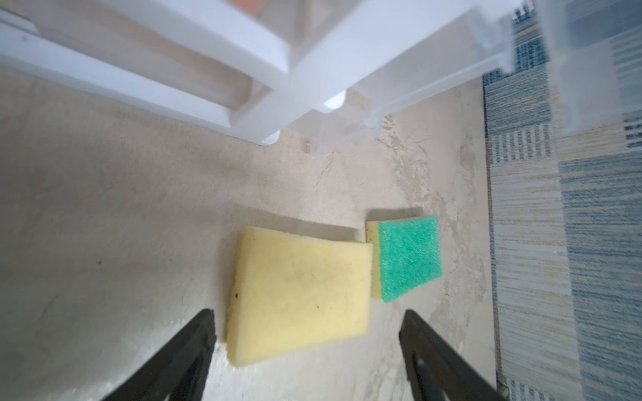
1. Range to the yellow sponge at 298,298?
Somewhere near 15.1 cm.
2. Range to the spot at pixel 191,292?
Somewhere near 13.0 cm.
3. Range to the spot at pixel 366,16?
Somewhere near 6.3 cm.
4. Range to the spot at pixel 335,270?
Somewhere near 17.2 cm.
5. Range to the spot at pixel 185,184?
Somewhere near 13.3 cm.
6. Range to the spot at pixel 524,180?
Somewhere near 49.3 cm.
